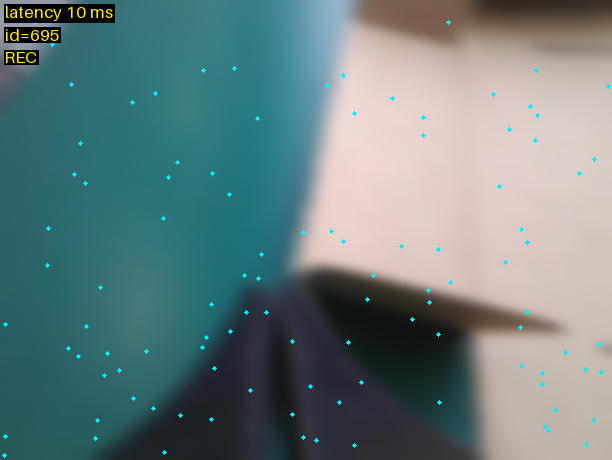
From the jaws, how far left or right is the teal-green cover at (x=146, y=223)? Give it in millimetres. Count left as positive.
+82

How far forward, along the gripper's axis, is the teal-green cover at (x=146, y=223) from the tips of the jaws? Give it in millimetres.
224

